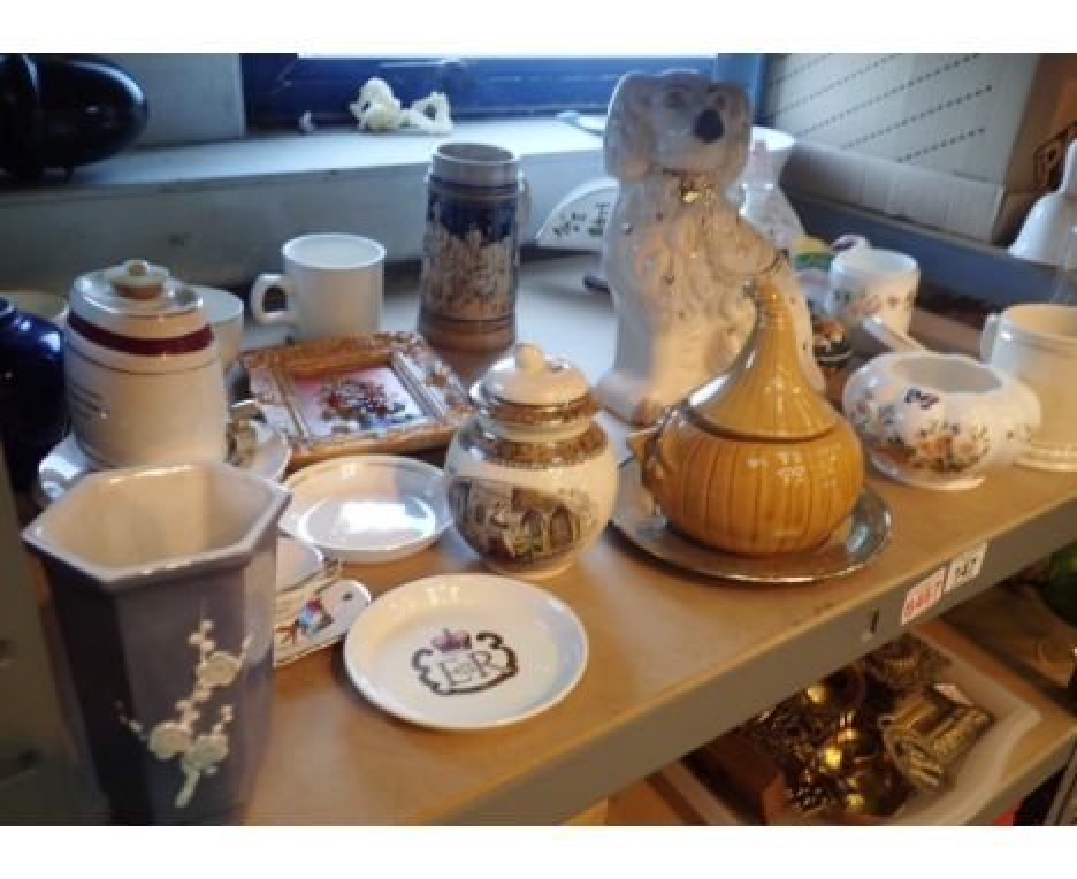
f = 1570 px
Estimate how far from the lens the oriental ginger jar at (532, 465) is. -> about 85.8 centimeters
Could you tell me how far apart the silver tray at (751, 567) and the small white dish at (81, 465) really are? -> about 38.4 centimeters
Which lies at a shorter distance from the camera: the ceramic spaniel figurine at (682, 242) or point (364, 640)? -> point (364, 640)
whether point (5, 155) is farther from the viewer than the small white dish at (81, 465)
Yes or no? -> yes
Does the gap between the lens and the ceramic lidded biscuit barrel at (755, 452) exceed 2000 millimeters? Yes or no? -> no
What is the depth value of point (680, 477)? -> about 90.1 centimeters
